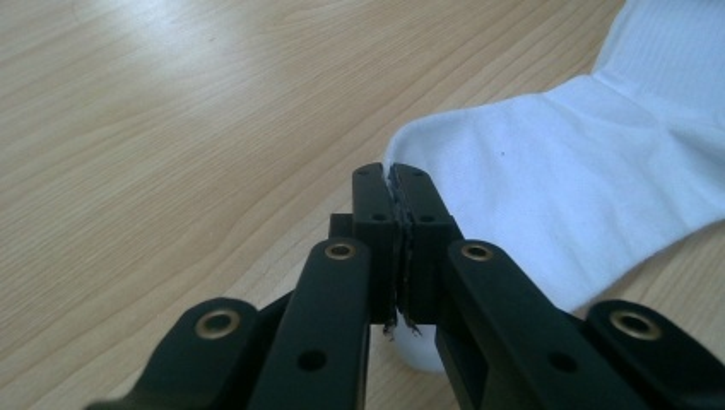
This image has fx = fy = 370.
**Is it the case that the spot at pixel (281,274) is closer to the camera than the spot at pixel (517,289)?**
No

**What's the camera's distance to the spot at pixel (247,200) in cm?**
17.9 centimetres

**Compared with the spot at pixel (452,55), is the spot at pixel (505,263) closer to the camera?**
Yes

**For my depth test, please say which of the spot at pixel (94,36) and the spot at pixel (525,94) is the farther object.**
The spot at pixel (94,36)

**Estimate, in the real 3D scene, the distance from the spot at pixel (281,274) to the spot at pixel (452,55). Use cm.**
16.0 centimetres

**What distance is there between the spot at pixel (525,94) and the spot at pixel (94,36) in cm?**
27.8 centimetres

